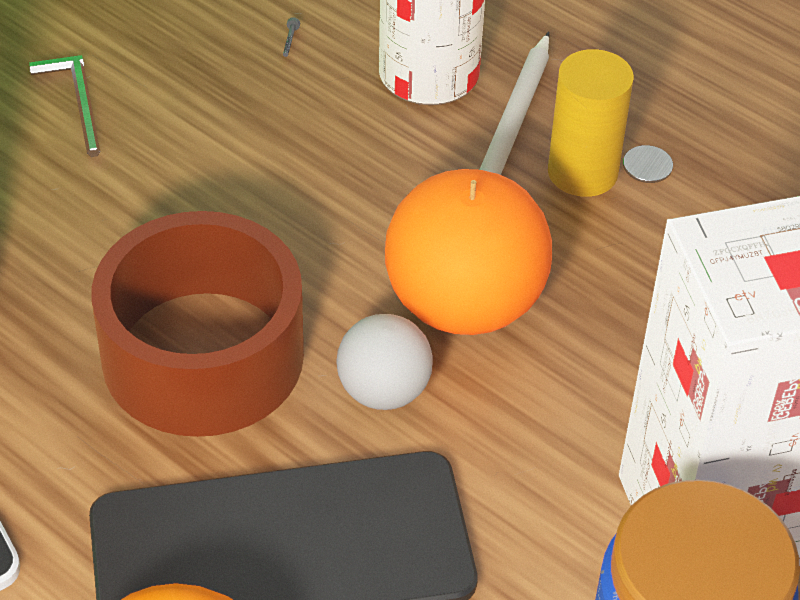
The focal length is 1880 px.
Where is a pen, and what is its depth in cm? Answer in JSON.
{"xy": [516, 108], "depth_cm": 96.1}
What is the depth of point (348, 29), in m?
1.014
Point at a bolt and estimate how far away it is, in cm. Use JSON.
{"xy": [292, 27], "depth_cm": 100.6}
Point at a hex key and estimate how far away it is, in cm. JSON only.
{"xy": [80, 94], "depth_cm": 96.7}
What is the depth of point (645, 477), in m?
0.786
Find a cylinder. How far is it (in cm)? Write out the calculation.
Position in the image: (589, 122)
Edge pixels: (581, 195), (599, 50)
Size in the image = sqrt((599 - 581)^2 + (195 - 50)^2) = 146 px
True size ≈ 7.4 cm
Depth = focal length * true size / size in the image = 1880 * 7.4 / 146 = 95.3 cm
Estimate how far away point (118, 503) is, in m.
0.800
